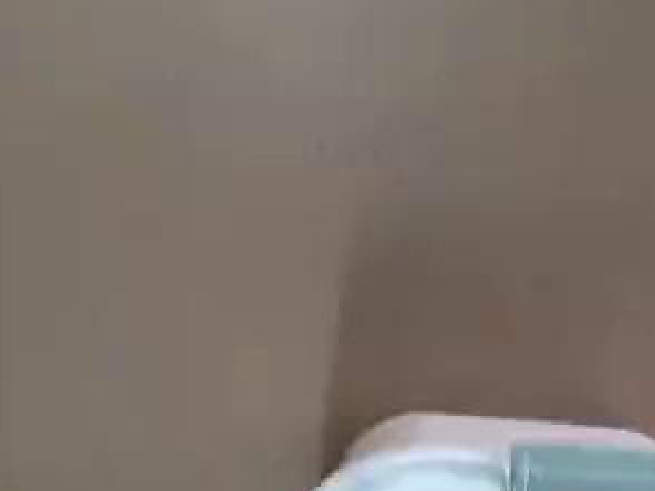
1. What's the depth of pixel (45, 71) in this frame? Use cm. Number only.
46.2
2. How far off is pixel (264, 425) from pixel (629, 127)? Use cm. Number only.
25.5
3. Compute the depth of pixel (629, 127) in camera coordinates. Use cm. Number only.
44.3
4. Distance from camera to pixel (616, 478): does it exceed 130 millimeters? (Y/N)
Y.
